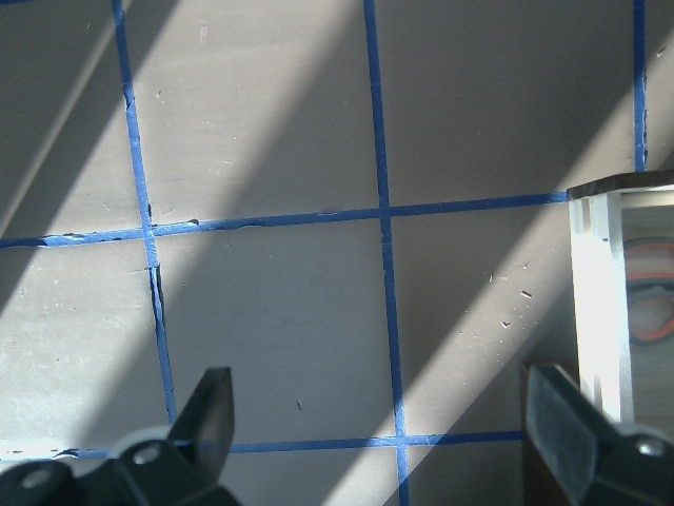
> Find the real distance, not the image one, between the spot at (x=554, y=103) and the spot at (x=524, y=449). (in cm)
33 centimetres
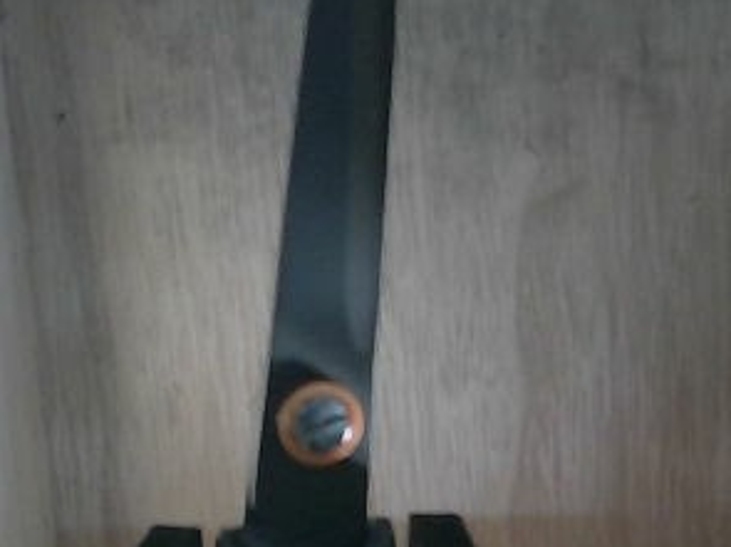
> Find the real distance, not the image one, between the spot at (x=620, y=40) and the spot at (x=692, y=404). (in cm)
7 centimetres
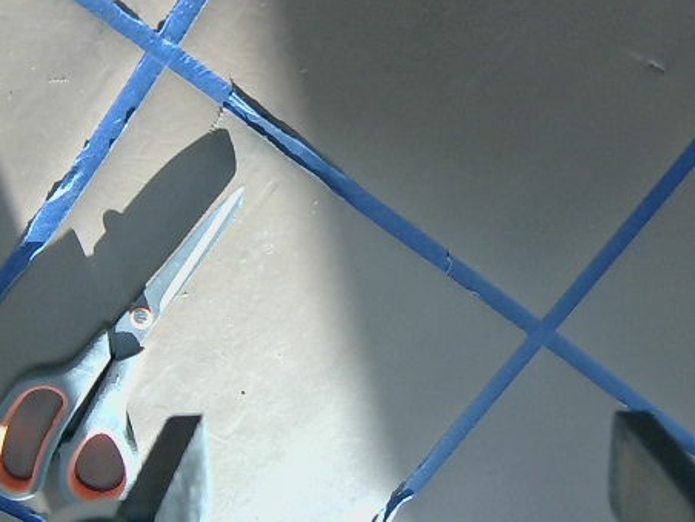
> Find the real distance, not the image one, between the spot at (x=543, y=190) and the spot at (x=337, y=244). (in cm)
11 centimetres
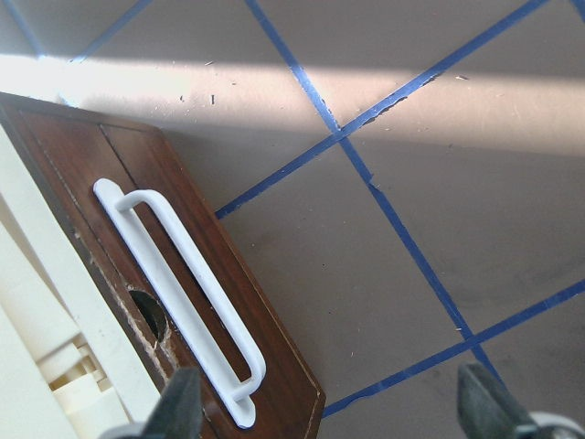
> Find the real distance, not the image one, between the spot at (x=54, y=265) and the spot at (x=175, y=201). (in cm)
16 centimetres
